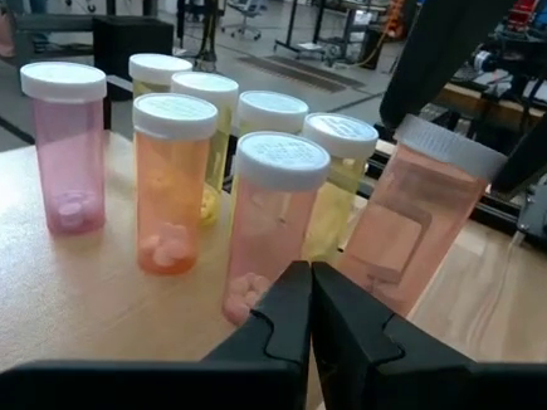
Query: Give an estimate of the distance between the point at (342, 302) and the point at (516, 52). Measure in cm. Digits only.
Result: 160.4
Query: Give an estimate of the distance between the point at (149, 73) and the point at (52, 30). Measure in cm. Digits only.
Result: 343.4
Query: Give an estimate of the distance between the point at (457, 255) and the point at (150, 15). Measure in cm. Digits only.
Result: 360.7
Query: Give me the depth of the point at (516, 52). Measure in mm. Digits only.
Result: 1359
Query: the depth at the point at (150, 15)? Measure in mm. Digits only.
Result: 3432
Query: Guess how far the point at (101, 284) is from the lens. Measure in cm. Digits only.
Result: 14.4
